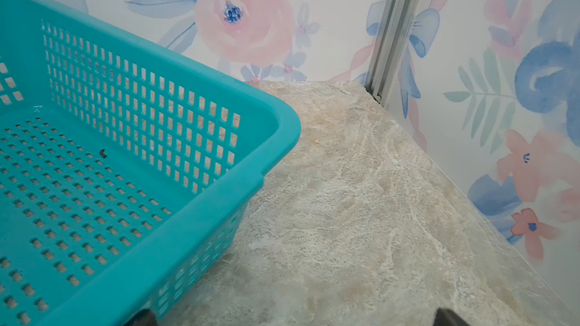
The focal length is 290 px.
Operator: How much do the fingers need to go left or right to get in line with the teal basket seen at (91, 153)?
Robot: Around 8.0 in left.
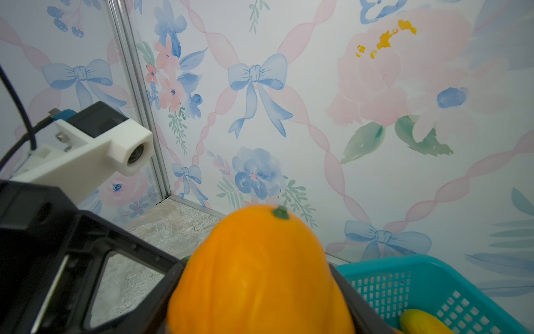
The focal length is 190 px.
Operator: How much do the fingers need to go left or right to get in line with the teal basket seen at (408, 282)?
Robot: Around 9.9 in right.
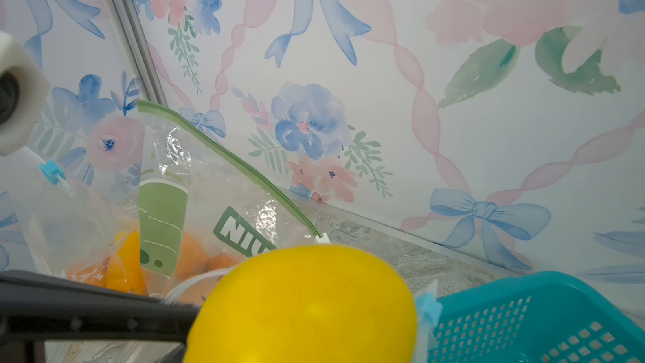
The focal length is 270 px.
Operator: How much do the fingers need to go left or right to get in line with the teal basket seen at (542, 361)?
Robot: Around 12.3 in right.
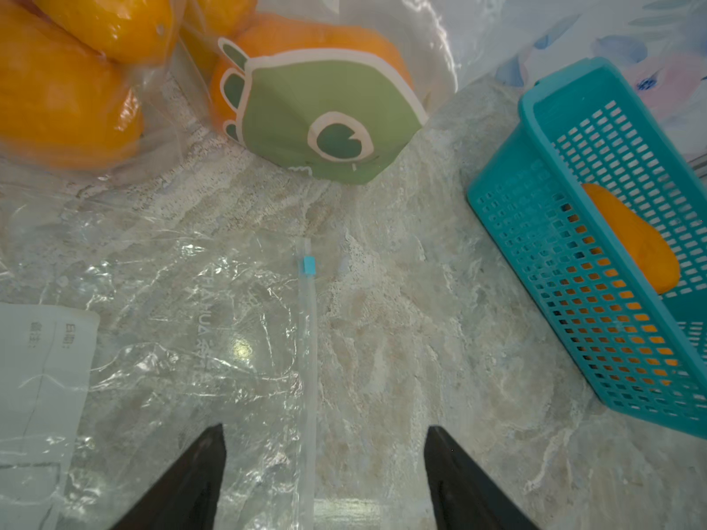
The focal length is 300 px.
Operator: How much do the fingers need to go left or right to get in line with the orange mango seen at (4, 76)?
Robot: Around 5.6 in left.
